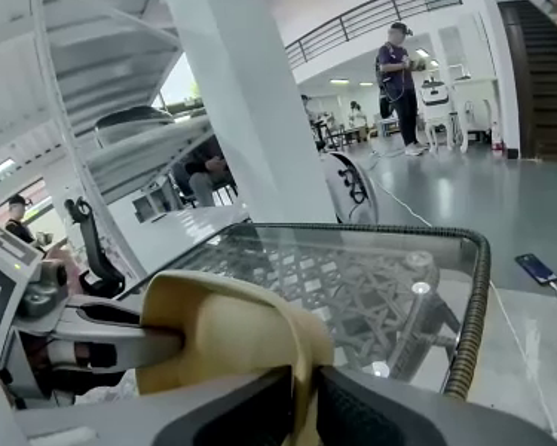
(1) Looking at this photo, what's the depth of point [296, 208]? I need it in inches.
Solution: 29.9
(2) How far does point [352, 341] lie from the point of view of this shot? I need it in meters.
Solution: 0.178
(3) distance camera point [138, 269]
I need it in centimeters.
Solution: 65.1
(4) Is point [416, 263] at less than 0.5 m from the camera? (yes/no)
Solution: Yes
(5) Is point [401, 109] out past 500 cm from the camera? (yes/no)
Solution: No
